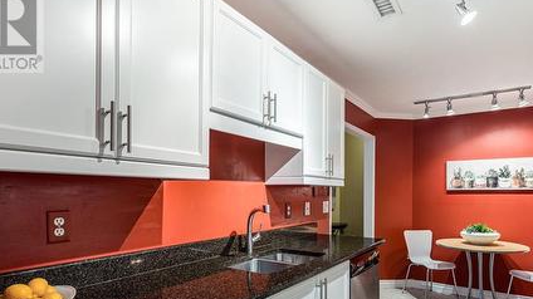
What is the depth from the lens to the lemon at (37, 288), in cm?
103.2
